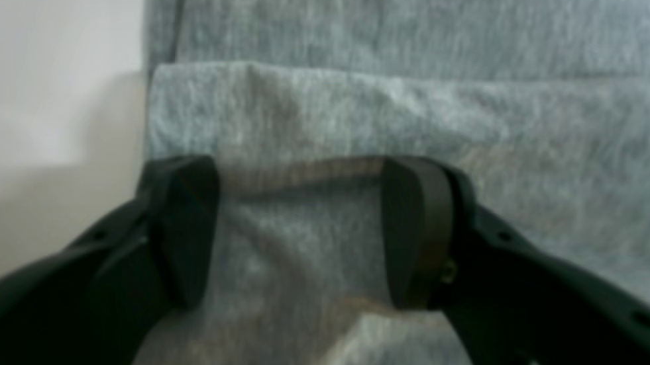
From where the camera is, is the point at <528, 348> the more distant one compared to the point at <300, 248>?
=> no
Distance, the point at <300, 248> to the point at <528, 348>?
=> 6.3 cm
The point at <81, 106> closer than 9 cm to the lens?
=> no
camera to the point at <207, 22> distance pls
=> 12.0 cm
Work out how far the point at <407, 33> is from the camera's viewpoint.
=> 12.7 cm
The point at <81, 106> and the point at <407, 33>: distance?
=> 11.3 cm
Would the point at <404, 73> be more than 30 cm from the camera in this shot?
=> no
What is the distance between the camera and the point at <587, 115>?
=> 11.7 cm
